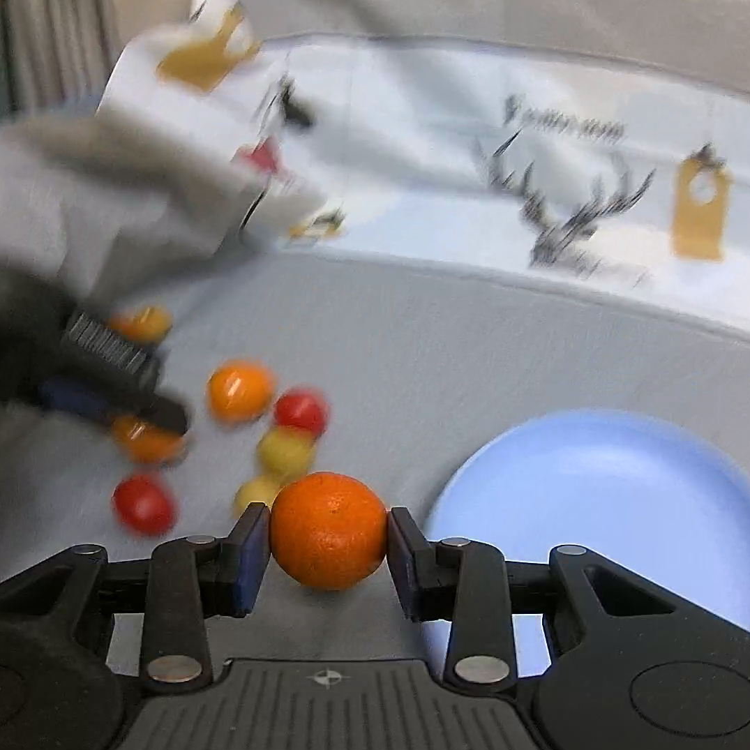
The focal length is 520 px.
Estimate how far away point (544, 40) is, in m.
0.394
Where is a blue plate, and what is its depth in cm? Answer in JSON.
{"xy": [649, 507], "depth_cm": 23.7}
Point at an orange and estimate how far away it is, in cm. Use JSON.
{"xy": [329, 529], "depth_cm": 13.0}
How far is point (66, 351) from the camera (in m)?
0.145
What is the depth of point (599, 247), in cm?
45.0
